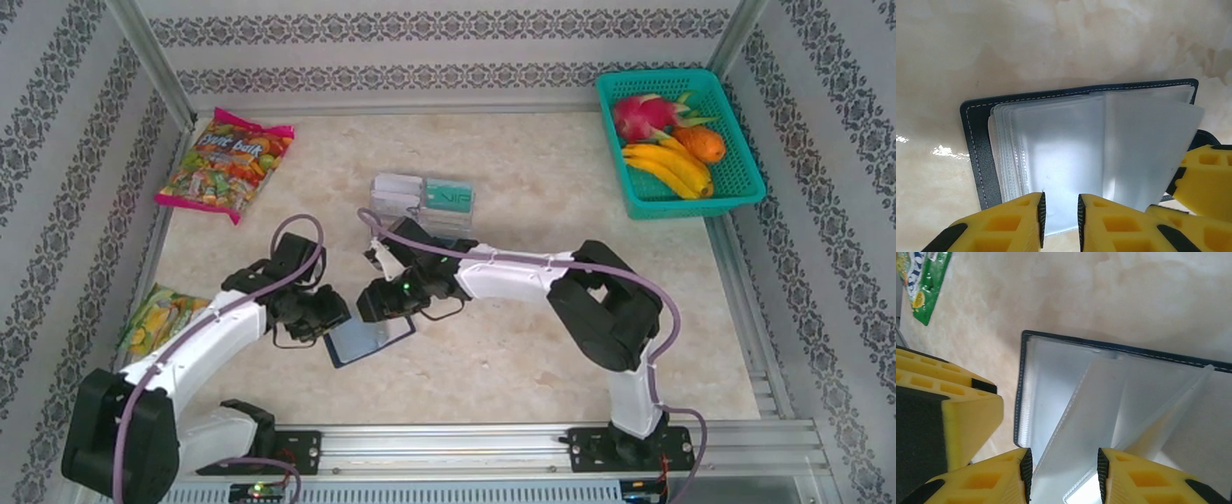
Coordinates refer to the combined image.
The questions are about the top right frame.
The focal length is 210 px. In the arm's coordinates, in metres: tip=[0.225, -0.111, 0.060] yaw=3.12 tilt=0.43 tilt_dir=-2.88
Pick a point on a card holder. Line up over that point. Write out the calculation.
Card holder: pixel (977, 152)
Going straight down, the gripper lands at: (1033, 159)
Offset right in the picture ~ -0.032 m
Offset up in the picture ~ 0.011 m
Picture right, in the arm's axes = (cos(yaw), sin(yaw)) = (cos(3.12), sin(3.12)) = (-1.000, 0.022)
Picture up, in the arm's axes = (-sin(yaw), cos(yaw)) = (-0.022, -1.000)
Move = offset right * picture right + offset up * picture up = -0.032 * (-1.000, 0.022) + 0.011 * (-0.022, -1.000) = (0.032, -0.012) m
New position = tip + move = (0.225, -0.111) + (0.032, -0.012) = (0.257, -0.123) m
Length of the move = sqrt(0.032**2 + (-0.012)**2) = 0.034 m
Lined up before moving (within 0.02 m)? 0.034 >= 0.02, so no
